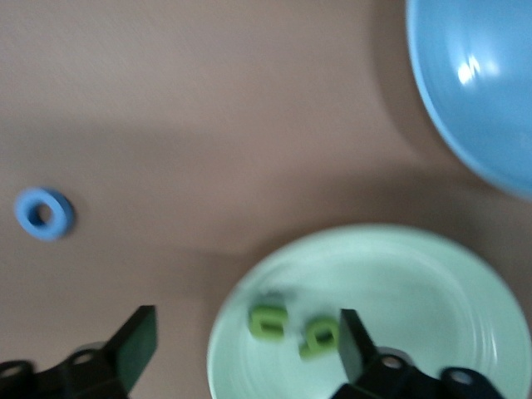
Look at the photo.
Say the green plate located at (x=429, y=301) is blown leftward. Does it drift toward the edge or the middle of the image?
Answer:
the middle
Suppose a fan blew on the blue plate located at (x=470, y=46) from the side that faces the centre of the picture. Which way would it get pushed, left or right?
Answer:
right
